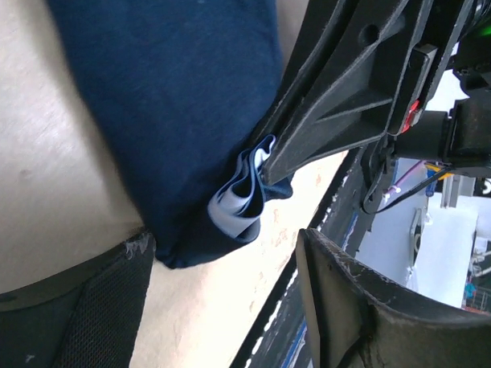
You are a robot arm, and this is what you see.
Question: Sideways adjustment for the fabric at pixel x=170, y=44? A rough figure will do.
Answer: Best guess: 2 centimetres left.

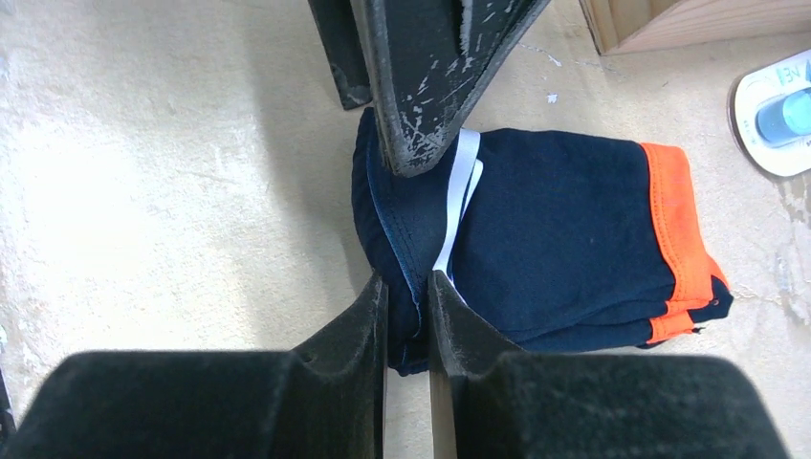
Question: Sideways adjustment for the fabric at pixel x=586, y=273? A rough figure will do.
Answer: Best guess: 7 centimetres right.

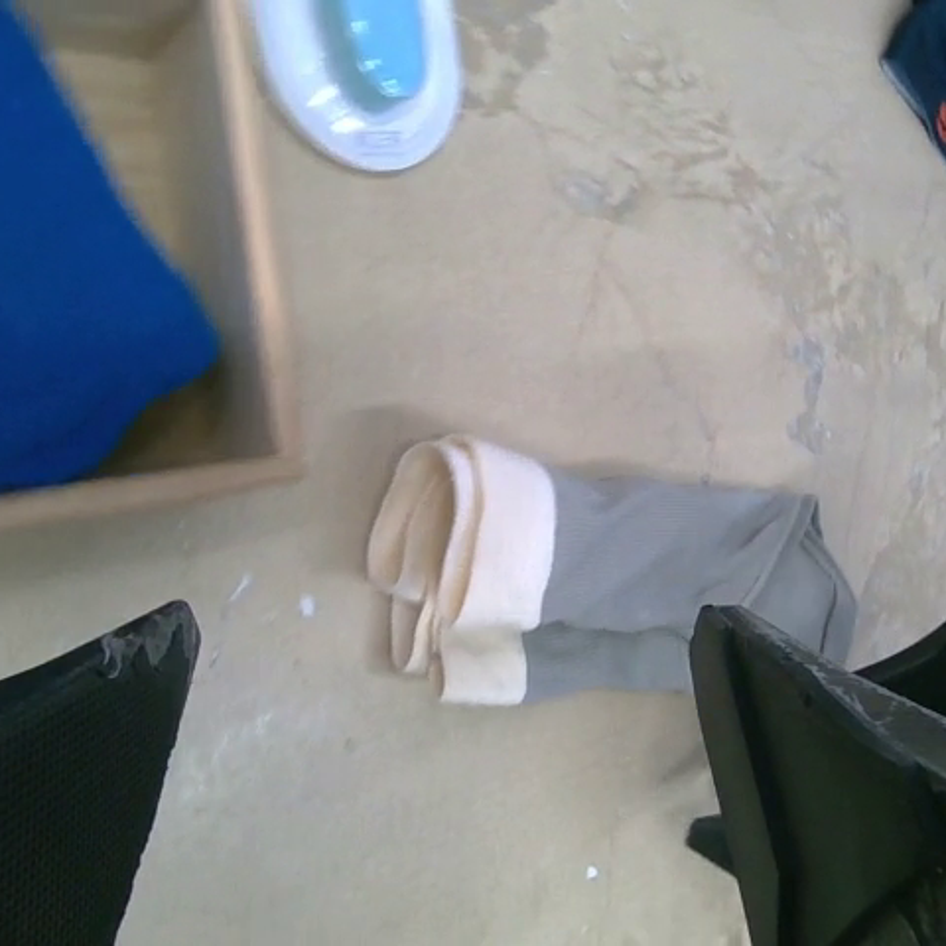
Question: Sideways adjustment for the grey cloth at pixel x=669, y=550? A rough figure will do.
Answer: Best guess: 7 centimetres right.

